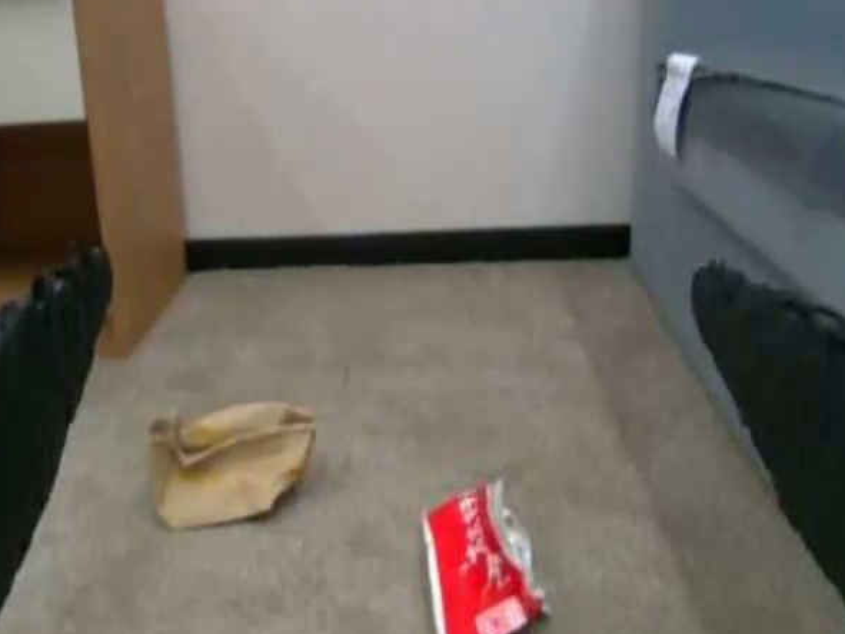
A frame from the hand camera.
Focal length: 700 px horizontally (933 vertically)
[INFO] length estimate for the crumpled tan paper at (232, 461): 16.7 cm
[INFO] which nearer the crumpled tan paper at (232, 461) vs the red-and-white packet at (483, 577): the red-and-white packet
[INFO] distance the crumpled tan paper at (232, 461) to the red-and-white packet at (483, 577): 28.6 cm
